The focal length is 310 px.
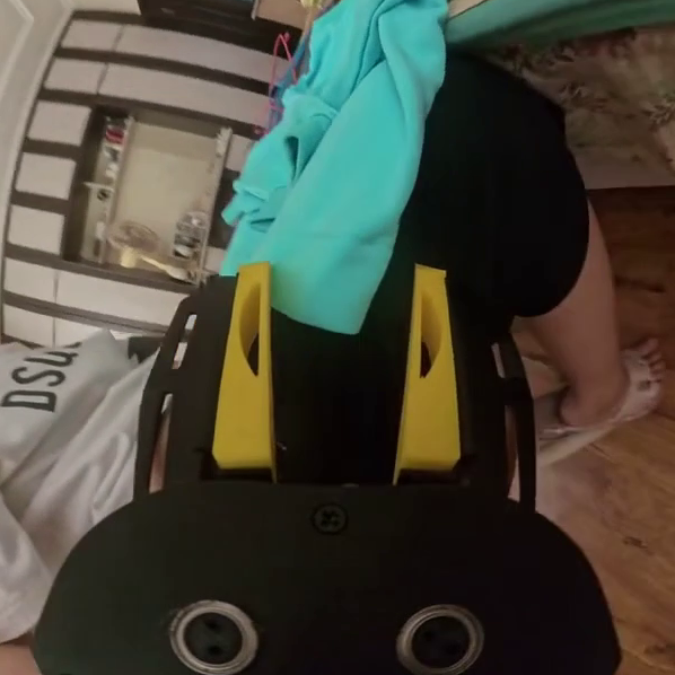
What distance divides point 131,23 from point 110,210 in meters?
2.115

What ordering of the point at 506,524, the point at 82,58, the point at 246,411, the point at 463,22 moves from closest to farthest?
the point at 506,524 → the point at 246,411 → the point at 463,22 → the point at 82,58

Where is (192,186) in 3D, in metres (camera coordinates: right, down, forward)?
(-1.593, -1.581, 2.949)

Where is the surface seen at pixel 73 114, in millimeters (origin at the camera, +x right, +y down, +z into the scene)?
(-2710, -2090, 1961)

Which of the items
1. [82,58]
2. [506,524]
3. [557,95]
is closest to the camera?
[506,524]

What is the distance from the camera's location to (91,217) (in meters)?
2.626

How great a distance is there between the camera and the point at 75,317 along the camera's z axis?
2.637m

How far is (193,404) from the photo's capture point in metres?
0.073

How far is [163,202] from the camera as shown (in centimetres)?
290.0

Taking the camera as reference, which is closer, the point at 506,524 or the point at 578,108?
the point at 506,524

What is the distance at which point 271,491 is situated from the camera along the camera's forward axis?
0.054 meters

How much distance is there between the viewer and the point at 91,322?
2.712 metres

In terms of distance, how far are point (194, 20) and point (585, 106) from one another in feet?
12.502

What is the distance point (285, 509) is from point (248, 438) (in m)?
0.021

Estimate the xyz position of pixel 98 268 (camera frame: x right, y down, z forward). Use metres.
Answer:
(-2.460, -0.601, 2.653)

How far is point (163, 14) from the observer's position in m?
1.763

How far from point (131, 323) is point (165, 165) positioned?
1.738 meters

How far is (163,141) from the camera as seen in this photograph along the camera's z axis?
2.647 metres

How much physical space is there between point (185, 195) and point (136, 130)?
96.5 cm

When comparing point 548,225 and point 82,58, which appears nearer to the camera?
point 548,225

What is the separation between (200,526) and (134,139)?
12.801ft

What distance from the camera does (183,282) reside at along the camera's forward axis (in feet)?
9.570

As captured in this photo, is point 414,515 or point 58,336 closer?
point 414,515
